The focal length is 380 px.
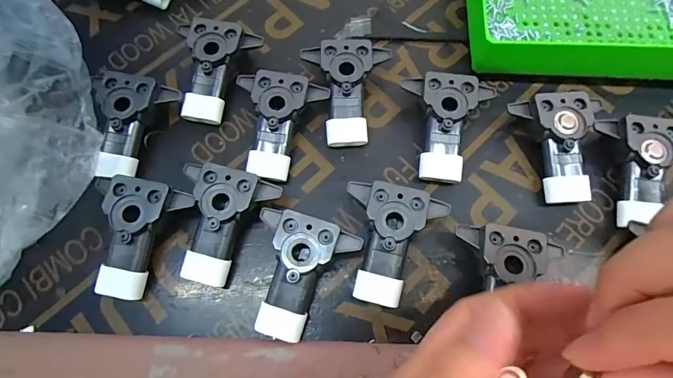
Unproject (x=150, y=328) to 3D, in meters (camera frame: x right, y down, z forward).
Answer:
(-0.104, 0.078, 0.211)

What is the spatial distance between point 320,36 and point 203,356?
221 mm

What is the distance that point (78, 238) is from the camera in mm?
229

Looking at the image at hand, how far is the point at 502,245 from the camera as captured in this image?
0.656 feet

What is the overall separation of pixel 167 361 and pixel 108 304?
50 millimetres

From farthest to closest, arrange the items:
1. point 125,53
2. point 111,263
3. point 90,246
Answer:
1. point 125,53
2. point 90,246
3. point 111,263

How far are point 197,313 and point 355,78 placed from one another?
0.167 meters

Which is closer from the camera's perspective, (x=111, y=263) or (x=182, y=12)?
(x=111, y=263)

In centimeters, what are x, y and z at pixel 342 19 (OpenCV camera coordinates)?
(0.4, -12.5, 27.8)

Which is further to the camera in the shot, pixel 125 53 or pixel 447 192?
pixel 125 53

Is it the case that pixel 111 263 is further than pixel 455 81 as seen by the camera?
No

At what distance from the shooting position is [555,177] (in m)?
0.227

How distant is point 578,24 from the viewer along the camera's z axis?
0.857ft

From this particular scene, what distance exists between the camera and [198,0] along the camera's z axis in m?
0.286

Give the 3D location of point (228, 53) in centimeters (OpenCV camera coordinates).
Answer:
(-6.8, -8.6, 24.0)

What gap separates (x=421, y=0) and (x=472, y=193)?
15.4 centimetres

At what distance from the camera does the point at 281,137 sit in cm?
23.1

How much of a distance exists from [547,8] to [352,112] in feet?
0.530

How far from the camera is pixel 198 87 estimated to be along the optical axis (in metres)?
0.244

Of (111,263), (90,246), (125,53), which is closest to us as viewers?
(111,263)

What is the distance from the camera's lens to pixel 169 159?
24.4 cm

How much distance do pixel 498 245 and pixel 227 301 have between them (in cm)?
15.2

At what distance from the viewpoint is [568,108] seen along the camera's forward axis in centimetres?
22.6
